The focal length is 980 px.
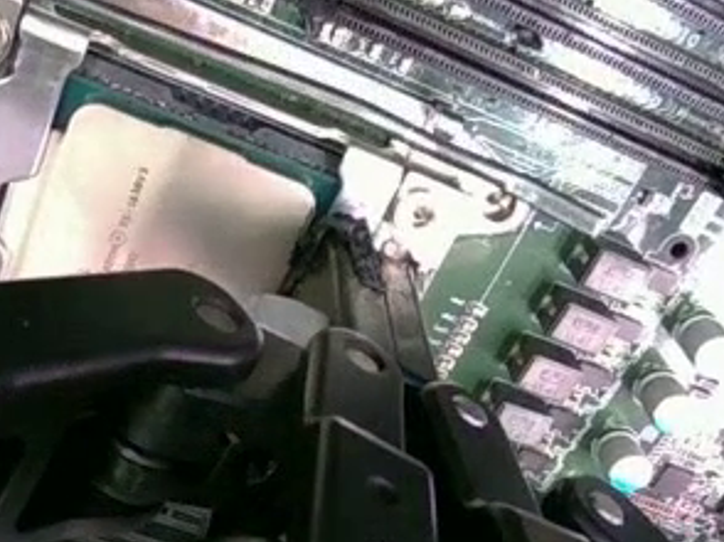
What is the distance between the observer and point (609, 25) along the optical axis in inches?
5.83

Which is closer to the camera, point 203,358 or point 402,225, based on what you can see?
point 203,358

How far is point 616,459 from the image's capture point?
177 millimetres

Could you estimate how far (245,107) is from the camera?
0.146m

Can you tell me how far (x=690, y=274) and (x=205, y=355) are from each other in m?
0.097

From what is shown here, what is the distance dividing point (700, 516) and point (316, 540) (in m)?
0.135

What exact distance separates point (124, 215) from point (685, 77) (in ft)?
0.285

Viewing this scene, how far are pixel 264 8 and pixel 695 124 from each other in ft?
0.224

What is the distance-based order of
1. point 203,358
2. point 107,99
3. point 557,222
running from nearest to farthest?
point 203,358
point 107,99
point 557,222

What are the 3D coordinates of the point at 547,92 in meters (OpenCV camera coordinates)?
(0.028, -0.026, 0.152)

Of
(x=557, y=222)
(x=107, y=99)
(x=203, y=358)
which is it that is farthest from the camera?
(x=557, y=222)

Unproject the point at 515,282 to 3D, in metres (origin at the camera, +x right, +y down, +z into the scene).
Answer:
(0.026, 0.002, 0.167)

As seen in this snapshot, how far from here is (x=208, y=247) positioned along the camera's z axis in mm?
151

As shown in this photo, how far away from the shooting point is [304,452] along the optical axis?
0.327 ft

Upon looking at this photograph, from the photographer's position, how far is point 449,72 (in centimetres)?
14.9

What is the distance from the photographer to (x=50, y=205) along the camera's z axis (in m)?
0.145

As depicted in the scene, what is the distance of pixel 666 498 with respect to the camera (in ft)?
0.627

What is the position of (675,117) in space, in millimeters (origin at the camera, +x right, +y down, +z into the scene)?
(48, -23, 155)

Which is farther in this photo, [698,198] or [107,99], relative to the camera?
[698,198]

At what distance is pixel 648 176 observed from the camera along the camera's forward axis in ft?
0.527

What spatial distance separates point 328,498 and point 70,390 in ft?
0.091

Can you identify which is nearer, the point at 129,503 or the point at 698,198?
the point at 129,503

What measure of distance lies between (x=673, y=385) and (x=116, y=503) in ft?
0.345
